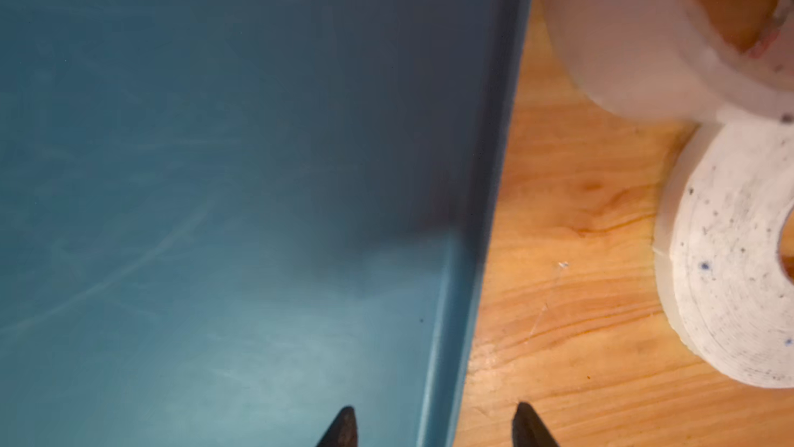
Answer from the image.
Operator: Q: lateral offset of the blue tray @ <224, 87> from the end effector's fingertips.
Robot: 2.5 inches left
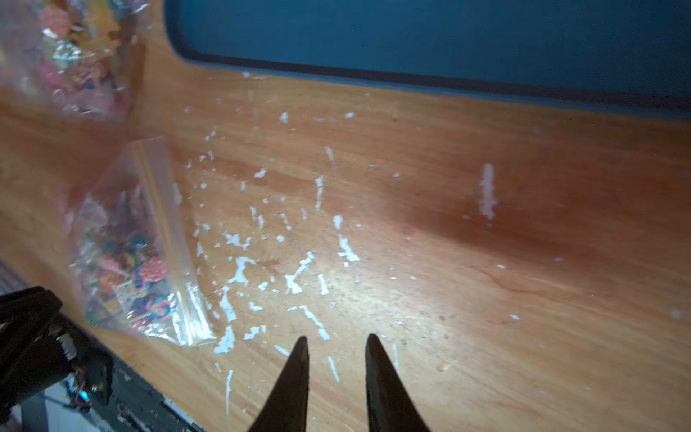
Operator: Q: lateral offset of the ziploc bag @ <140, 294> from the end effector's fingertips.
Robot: 7.9 inches left
